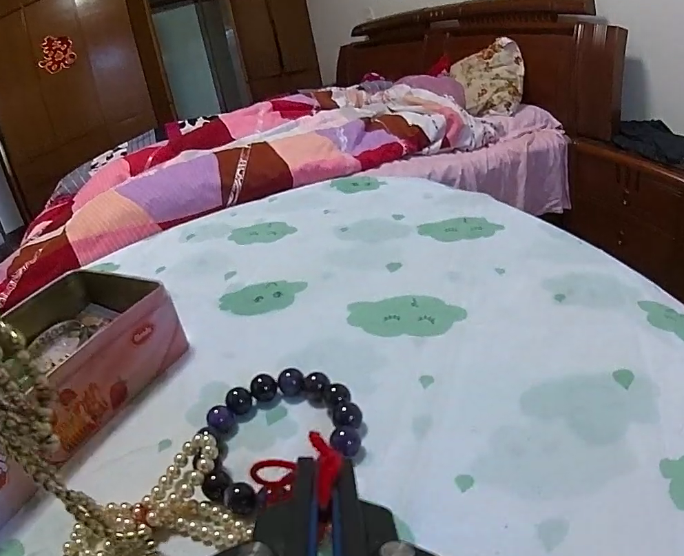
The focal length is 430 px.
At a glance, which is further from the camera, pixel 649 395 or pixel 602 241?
pixel 602 241

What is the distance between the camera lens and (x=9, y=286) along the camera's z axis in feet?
2.501

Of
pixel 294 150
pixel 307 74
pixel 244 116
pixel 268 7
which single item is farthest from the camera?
pixel 307 74

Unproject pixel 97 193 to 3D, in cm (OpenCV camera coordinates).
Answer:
(-68.0, -27.0, 104.4)

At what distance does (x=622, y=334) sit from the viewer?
194mm

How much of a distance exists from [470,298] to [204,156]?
0.950 m

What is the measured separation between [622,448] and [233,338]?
227 mm

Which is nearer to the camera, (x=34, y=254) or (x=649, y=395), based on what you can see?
(x=649, y=395)

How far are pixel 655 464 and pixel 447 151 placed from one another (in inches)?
48.72

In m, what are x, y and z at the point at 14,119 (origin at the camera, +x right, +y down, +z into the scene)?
(-2.383, -1.364, 2.321)

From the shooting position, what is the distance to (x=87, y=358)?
19.7cm

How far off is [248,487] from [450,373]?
11.1cm

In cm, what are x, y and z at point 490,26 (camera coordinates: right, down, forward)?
(68.2, -120.3, 162.7)

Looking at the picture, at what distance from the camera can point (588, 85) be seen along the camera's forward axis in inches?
50.09

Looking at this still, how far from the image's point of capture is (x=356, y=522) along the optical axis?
0.080 meters

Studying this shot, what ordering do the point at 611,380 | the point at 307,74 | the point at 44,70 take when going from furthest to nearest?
the point at 307,74
the point at 44,70
the point at 611,380

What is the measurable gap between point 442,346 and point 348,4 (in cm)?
327.4

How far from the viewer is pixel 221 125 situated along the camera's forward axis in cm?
127.2

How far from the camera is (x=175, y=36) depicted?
3.341 meters

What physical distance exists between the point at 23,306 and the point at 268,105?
1.303 metres

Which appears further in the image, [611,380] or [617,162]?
[617,162]

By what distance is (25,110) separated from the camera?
2.349 meters

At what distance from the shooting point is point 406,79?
1.627m
